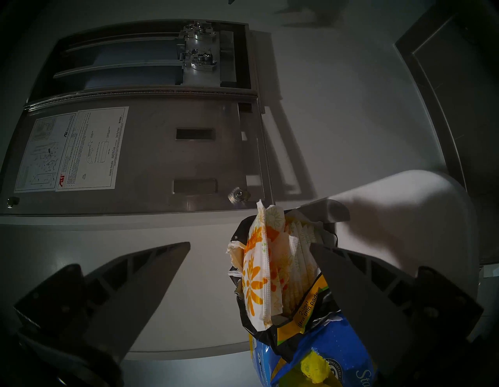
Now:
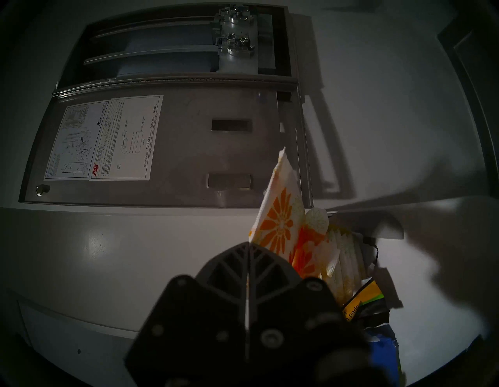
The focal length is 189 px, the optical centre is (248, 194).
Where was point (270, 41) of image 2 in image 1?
[231, 56]
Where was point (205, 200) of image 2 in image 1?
[171, 206]
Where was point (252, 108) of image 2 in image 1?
[215, 118]
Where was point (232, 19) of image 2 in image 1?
[195, 36]
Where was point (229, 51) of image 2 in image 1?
[193, 65]
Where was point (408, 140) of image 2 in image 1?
[362, 143]
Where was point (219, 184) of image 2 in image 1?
[184, 189]
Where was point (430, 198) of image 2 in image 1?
hidden
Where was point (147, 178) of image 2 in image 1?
[113, 186]
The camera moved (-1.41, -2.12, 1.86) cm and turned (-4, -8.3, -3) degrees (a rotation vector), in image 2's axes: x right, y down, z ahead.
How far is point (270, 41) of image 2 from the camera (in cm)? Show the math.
In image 1: (231, 56)
Lens distortion: too large to triangulate
Depth by eye ≈ 45.7 cm
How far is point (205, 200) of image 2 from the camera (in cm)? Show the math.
In image 1: (171, 206)
Lens distortion: small
Without the rotation = (171, 206) rotated by (4, 8.3, 3) degrees = (201, 189)
Parallax in y = 189 - 200 = -11 px
Pixels from centre = 189 - 194 = -5 px
Depth = (focal length · move down - pixels from centre · move ahead) / parallax = (189 · (-2.12) - (-5) · 1.86) / (-11) = (-400.68 - (-9.3)) / (-11) = -391.38 / (-11) = 35.6 cm
